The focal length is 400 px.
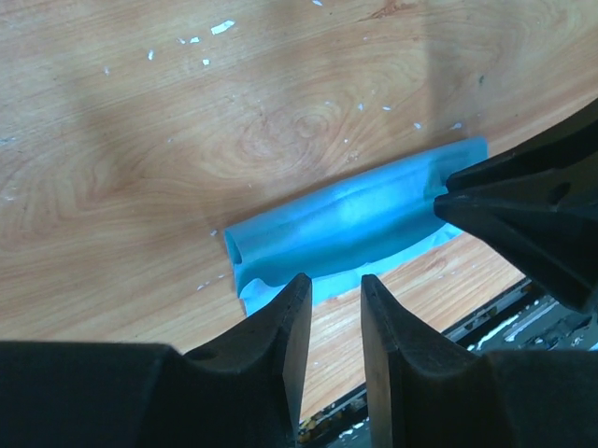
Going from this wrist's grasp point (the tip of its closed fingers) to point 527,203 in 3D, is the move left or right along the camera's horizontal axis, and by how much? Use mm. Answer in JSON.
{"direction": "right", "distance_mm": 68}

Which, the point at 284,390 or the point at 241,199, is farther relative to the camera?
the point at 241,199

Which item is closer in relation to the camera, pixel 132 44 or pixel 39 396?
pixel 39 396

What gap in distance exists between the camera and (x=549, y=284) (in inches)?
6.31

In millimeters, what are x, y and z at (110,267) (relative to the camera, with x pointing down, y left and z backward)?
(17, 72, -162)

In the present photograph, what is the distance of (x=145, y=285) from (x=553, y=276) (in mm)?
170

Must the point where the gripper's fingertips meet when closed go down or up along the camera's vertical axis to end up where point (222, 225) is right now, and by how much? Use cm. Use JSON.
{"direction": "up", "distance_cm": 1.9}

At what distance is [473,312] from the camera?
0.910 ft

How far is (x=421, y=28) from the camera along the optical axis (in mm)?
175

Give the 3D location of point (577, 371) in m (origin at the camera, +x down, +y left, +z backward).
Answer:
(0.012, -0.023, -0.031)

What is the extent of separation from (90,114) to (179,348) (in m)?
0.11

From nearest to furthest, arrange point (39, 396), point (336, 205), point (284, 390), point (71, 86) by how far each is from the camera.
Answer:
1. point (39, 396)
2. point (284, 390)
3. point (71, 86)
4. point (336, 205)

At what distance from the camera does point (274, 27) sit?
0.15 metres

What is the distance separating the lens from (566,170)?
0.13 m

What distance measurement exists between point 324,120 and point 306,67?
0.02 meters

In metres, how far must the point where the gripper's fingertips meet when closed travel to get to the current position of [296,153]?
0.06

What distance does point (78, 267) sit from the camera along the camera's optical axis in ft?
0.51

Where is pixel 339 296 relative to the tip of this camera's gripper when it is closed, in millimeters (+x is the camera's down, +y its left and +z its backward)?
(19, -9, -67)

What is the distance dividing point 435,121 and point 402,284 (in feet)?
0.31

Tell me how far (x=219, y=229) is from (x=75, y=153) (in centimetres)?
5.8

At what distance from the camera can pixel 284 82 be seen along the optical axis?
16.1 centimetres

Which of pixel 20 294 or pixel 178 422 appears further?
pixel 20 294

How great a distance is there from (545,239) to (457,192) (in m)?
0.04

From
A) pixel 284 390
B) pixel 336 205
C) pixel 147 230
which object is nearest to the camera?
pixel 284 390

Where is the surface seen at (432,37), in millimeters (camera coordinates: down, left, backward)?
(-85, -61, -179)

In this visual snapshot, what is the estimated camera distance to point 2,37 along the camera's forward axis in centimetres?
12.5

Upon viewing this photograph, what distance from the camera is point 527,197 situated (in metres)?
0.14
